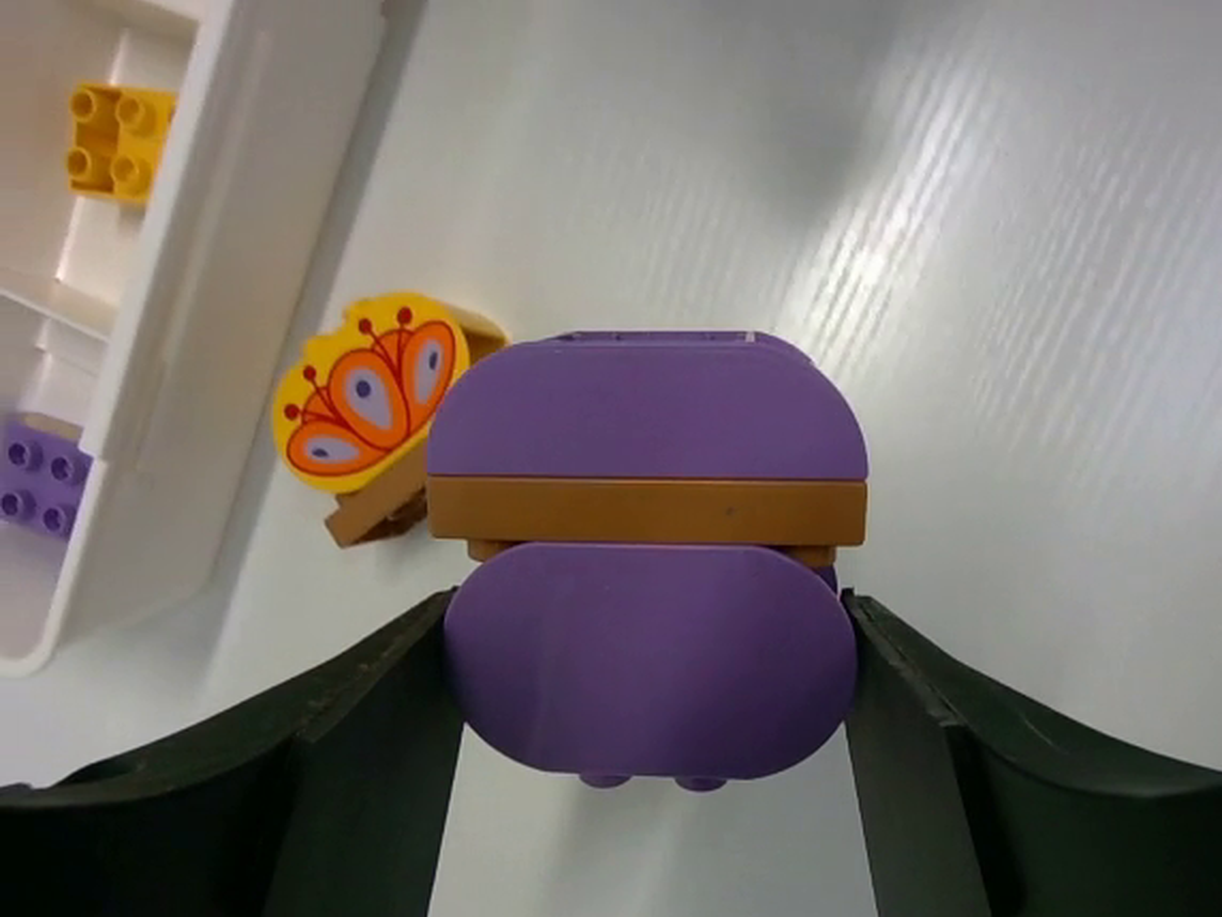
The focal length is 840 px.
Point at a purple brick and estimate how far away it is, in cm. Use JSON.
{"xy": [45, 469], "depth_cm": 25.1}
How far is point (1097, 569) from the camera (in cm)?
21.6
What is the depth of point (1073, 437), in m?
0.214
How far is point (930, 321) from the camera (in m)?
0.219
